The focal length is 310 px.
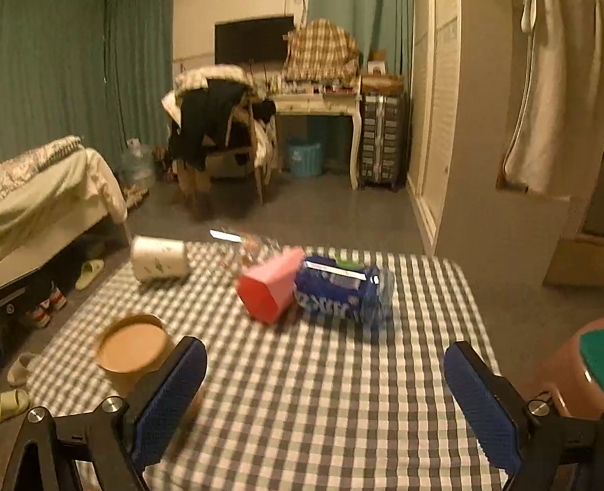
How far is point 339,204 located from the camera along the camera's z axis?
6.734 ft

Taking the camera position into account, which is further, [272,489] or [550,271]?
[550,271]

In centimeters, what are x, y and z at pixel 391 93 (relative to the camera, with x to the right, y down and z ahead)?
(62.0, -109.5, 195.1)

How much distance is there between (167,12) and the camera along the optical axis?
2.275 meters

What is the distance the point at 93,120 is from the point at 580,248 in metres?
4.263

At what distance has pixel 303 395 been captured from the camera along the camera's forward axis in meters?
0.276

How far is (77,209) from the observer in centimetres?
121.2

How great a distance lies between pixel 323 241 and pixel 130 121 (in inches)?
113.32

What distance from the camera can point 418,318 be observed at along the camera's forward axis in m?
0.358

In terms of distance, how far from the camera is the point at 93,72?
7.970ft

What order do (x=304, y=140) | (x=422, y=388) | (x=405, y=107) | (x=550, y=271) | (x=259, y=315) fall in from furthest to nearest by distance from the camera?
1. (x=304, y=140)
2. (x=405, y=107)
3. (x=550, y=271)
4. (x=259, y=315)
5. (x=422, y=388)

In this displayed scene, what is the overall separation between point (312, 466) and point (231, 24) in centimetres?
297.8

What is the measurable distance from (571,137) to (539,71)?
0.936 ft

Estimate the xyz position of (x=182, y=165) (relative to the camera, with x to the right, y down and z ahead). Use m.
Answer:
(-0.806, -0.536, 1.913)

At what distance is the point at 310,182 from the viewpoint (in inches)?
96.73

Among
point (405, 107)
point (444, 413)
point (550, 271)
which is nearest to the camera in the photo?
point (444, 413)

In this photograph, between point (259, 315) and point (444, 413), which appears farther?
point (259, 315)

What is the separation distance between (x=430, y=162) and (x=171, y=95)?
1605mm

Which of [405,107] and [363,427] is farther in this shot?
[405,107]

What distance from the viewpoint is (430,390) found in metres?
0.265

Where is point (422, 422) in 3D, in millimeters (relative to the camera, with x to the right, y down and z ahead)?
(108, 164, 235)

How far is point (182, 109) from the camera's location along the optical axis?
1460 millimetres

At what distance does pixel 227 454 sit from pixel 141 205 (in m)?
2.383
